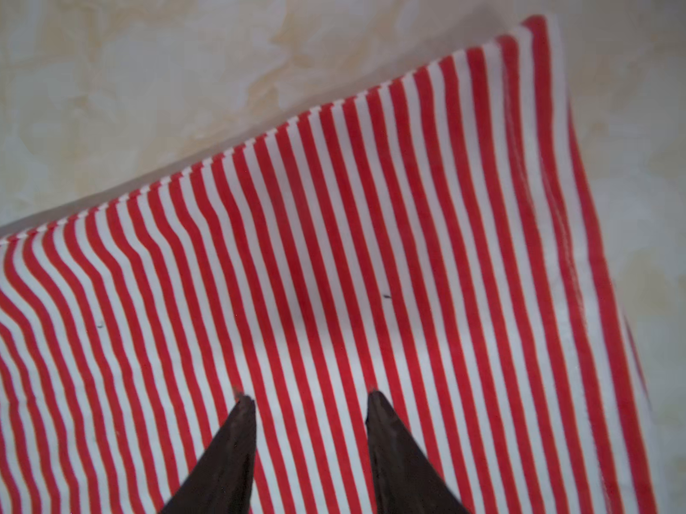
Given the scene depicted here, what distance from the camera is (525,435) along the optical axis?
134mm

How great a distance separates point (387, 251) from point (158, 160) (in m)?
0.105

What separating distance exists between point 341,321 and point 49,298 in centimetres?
13.3

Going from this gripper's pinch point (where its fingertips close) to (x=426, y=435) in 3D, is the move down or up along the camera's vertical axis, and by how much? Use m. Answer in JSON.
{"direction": "down", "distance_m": 0.025}

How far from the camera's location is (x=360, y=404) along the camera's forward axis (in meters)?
0.129

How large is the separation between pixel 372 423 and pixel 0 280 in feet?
0.561

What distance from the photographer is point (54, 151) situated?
0.368ft

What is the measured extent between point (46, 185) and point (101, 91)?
0.047 m

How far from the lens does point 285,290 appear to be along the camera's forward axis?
123mm

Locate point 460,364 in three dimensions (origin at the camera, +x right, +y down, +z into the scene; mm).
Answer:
(48, 42, 130)

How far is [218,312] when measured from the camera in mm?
122

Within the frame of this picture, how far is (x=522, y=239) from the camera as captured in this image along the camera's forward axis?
12.7cm

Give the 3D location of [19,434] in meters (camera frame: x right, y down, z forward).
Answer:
(-0.153, 0.079, 0.122)

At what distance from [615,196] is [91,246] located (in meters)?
0.220

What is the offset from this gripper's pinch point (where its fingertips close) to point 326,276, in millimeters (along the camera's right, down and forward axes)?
(4, -40, 28)

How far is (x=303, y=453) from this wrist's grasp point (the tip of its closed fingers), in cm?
4.9

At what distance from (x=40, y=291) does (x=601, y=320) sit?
24.2 centimetres

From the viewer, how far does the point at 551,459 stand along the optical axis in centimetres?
13.5

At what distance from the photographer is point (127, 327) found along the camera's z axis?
4.75 inches

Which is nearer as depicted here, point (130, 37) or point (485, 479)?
point (130, 37)

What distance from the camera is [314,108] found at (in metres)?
0.117

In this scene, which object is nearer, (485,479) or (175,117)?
(175,117)

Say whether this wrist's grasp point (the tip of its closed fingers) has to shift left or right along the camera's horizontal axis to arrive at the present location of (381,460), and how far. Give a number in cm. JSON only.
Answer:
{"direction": "right", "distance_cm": 2.2}

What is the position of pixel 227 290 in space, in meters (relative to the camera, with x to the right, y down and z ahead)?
(-0.051, 0.013, 0.122)
